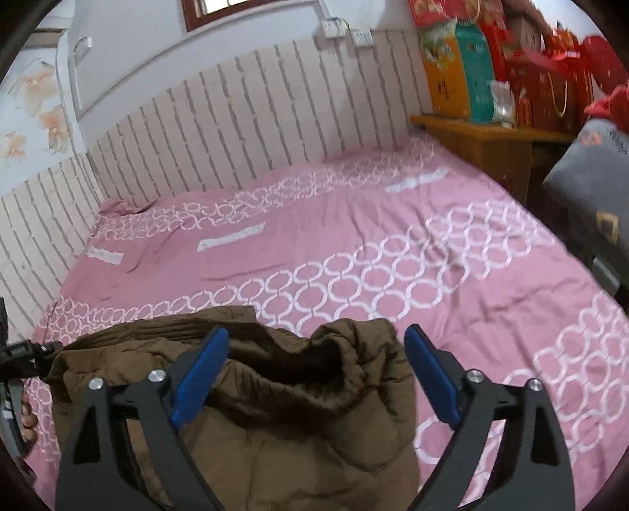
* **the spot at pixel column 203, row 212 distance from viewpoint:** 0.81 metres
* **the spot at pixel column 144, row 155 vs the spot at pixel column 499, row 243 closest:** the spot at pixel column 499, row 243
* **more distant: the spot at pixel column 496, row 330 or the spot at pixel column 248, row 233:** the spot at pixel column 248, row 233
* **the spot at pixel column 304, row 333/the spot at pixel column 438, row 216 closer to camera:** the spot at pixel column 304, row 333
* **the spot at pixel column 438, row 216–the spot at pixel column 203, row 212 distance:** 0.76 metres
